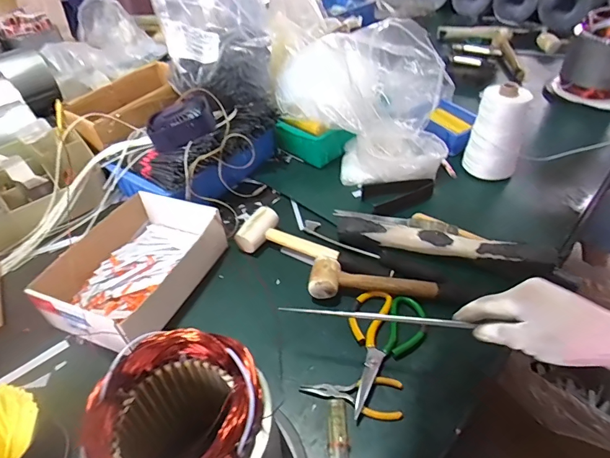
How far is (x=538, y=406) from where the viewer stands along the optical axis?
32.08 inches

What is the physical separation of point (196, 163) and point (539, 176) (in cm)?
64.8

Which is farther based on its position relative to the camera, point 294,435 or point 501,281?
point 501,281

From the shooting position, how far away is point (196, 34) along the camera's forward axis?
795 millimetres

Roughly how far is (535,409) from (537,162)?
19.35 inches

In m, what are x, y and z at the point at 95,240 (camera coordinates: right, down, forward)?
(-0.343, 0.019, 0.671)

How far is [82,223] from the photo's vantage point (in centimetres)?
75.8

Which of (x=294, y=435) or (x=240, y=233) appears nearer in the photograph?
(x=294, y=435)

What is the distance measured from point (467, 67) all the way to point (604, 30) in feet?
1.04

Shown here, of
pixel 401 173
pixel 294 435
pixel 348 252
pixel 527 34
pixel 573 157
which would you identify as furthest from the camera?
pixel 527 34

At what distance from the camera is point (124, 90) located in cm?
92.4

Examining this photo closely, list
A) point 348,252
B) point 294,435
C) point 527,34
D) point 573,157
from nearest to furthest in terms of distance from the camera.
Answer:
point 294,435, point 348,252, point 573,157, point 527,34

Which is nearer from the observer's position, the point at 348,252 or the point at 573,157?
the point at 348,252

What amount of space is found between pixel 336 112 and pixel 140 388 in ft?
1.92

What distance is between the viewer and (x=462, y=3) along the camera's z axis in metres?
1.78

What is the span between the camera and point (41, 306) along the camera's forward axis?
0.56 metres

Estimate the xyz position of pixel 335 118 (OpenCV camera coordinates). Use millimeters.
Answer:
(58, -210, 776)

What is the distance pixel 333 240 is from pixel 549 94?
0.81 m

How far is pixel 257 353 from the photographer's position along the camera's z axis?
57.0cm

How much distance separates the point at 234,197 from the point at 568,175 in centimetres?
65.4

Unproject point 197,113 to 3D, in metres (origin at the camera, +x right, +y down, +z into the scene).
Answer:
(-0.195, -0.209, 0.744)

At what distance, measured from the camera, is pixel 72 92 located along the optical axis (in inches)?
45.75

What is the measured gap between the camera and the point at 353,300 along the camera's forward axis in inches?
23.90
